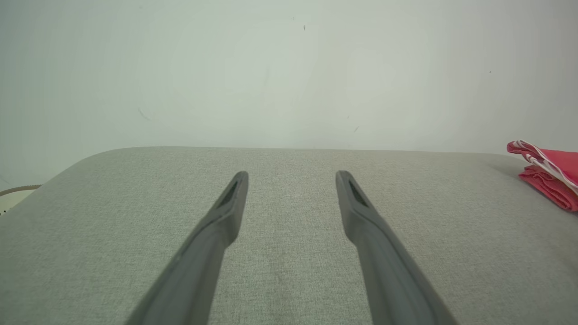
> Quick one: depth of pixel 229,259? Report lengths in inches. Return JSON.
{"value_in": 8.0}
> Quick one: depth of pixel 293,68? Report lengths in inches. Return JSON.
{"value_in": 20.2}
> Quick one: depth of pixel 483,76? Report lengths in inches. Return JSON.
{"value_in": 22.6}
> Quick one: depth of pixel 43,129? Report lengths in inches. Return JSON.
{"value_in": 19.7}
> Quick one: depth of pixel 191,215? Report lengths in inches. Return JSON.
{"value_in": 9.8}
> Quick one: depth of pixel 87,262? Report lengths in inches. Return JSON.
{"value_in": 7.5}
